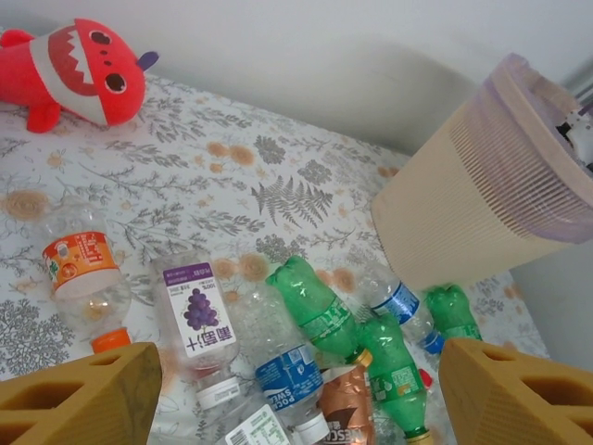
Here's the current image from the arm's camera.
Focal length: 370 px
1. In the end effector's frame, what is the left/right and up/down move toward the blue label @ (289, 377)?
left 0.7 cm, then down 22.3 cm
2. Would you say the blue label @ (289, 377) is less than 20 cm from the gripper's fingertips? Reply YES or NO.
NO
